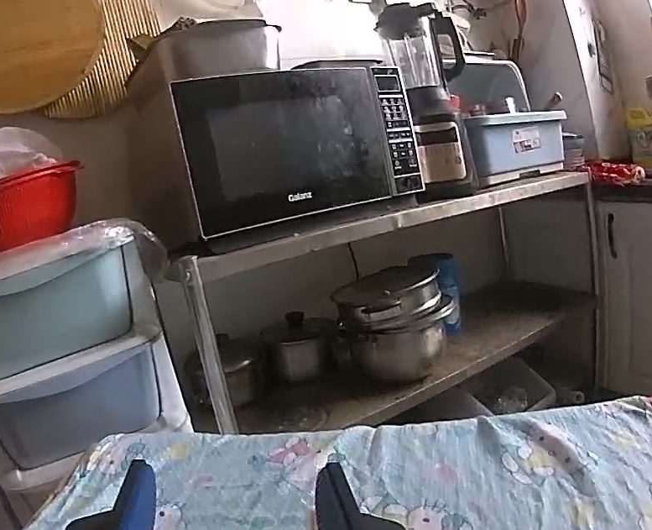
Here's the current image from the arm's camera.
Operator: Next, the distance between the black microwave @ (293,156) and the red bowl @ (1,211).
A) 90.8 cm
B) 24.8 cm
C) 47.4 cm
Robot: C
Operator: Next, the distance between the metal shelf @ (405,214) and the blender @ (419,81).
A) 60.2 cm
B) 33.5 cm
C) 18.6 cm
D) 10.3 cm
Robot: B
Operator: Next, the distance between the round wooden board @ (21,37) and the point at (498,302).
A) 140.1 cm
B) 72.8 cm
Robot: A
